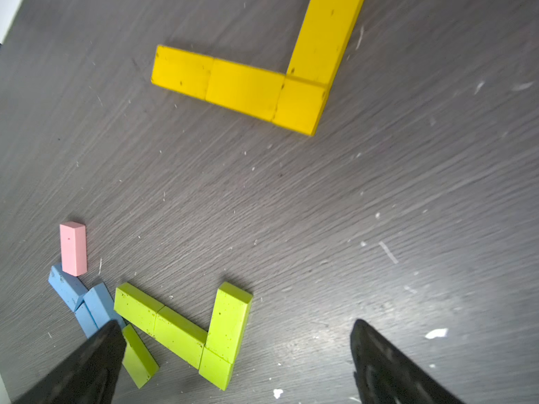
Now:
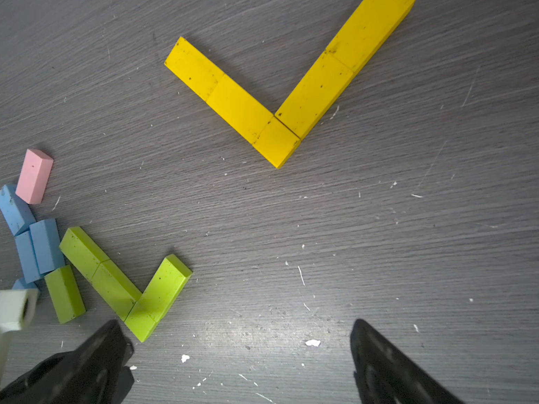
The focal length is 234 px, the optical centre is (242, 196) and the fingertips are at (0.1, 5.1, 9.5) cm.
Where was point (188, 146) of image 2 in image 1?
[204, 156]
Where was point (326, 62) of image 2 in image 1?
out of view
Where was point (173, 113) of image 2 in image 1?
[177, 129]
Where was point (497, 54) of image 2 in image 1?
out of view
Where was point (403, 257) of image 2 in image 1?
[534, 177]
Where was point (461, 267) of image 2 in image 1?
out of view
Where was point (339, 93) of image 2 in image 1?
[359, 10]
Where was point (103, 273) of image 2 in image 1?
[162, 323]
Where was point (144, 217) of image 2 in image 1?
[184, 249]
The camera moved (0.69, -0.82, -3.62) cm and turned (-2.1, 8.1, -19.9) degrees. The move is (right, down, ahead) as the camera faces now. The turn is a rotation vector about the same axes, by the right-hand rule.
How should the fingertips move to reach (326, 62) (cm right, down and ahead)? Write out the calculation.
In image 1: out of view, so can't triangulate
Depth by eye ≈ 18.8 cm
Right of the camera ≈ 6.8 cm
Down from the camera ≈ -10.1 cm
From the fingertips = (right, down, depth) - fingertips = (6.8, -10.1, 18.8) - (0.1, 5.1, 9.5) = (6.7, -15.2, 9.3) cm
Between the fingers? no
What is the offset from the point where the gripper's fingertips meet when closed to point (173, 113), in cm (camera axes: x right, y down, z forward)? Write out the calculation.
In image 1: (177, 129)
Lens distortion: small, but non-square pixels can throw off triangulation
Depth by eye ≈ 24.9 cm
Right of the camera ≈ -7.3 cm
Down from the camera ≈ -8.3 cm
From the fingertips = (right, down, depth) - fingertips = (-7.3, -8.3, 24.9) - (0.1, 5.1, 9.5) = (-7.4, -13.4, 15.4) cm
Between the fingers? no
